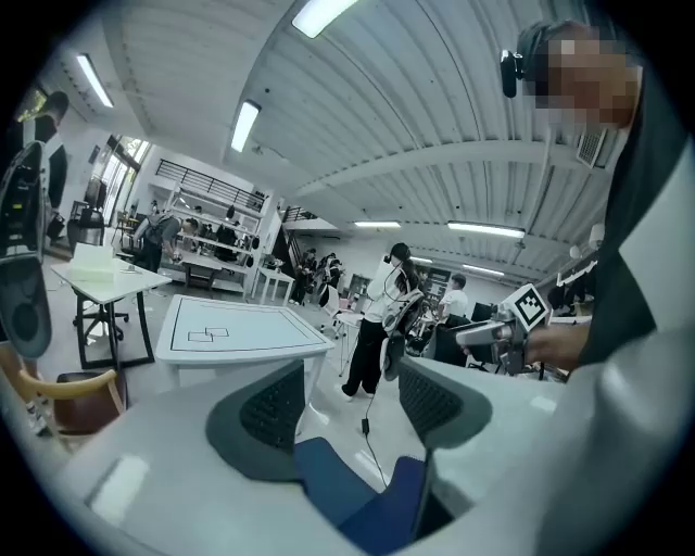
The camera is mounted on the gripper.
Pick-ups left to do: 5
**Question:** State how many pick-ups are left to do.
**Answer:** There are 5 pick-ups left to do.

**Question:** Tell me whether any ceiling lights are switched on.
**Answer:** Yes, several ceiling lights are on.

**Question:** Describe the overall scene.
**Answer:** This is a wide fisheye view of a busy indoor workspace with tables, chairs and shelving. Several people are standing or working around the room, and one person is close to the camera on the right. The jaws of a gripper show at the bottom of the view.

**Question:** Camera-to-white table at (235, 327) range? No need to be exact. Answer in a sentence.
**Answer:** The camera is 0.7 m from the white table at (235, 327).

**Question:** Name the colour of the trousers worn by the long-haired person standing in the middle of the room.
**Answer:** The trousers are black.

